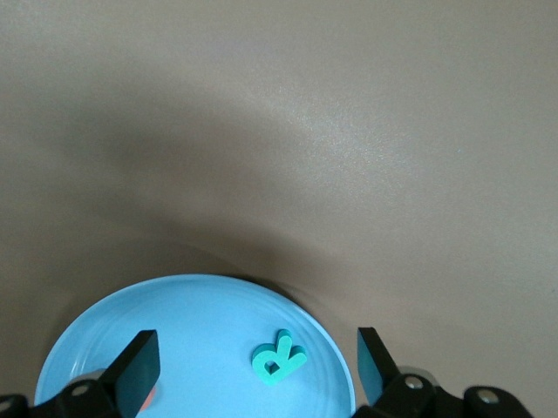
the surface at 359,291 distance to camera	0.226 meters
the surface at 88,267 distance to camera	0.210 meters
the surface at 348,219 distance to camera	0.216 meters
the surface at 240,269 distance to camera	0.217 meters
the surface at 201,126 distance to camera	0.199 meters
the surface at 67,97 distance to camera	0.190 meters
